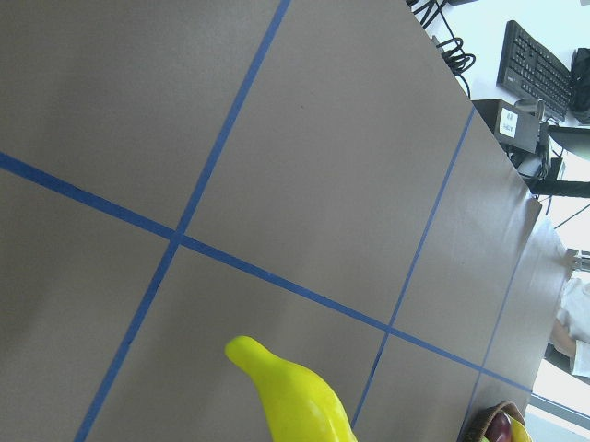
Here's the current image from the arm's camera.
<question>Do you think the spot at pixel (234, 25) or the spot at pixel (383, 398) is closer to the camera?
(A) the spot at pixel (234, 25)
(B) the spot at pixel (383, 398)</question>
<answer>A</answer>
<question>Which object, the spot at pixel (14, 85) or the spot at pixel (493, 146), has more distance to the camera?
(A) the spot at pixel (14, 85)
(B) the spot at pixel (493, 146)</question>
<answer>B</answer>
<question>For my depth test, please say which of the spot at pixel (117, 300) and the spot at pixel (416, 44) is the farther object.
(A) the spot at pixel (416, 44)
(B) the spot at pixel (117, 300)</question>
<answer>A</answer>
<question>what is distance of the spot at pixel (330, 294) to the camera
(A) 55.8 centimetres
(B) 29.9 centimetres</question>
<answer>A</answer>
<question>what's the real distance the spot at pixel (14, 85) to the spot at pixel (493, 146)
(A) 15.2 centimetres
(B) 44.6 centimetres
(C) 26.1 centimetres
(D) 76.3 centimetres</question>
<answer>D</answer>
